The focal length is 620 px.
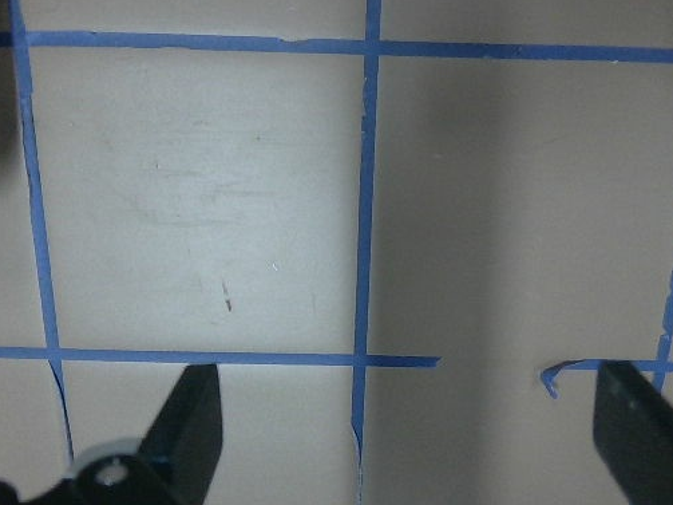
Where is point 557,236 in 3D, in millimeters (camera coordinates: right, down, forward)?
(164, -12, 458)

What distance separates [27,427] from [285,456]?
0.684 feet

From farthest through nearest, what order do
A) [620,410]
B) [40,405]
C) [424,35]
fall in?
[40,405] → [424,35] → [620,410]

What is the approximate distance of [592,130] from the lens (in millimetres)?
437

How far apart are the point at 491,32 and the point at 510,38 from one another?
14 millimetres

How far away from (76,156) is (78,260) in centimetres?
7.9

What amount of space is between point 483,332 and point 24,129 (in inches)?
14.59

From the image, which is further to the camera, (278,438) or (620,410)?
(278,438)

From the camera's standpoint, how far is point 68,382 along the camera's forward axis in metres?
0.50

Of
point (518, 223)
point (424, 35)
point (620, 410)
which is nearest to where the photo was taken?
point (620, 410)

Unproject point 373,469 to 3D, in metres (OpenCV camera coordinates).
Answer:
(0.031, 0.179, 0.519)

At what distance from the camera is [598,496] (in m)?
0.52

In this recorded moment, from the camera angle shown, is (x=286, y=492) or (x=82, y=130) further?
(x=286, y=492)

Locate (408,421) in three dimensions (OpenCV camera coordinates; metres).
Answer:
(0.058, 0.136, 0.505)

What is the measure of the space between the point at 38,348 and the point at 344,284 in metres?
0.24

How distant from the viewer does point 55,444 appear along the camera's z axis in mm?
514

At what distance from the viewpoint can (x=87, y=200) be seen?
0.46m

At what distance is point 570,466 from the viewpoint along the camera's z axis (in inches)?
20.19

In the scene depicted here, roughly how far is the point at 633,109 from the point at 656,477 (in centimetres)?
38.4

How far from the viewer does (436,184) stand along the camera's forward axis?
45.1 cm

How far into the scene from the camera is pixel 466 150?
44.4 cm

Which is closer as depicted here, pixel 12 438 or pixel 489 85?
pixel 489 85

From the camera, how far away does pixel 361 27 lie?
424 mm
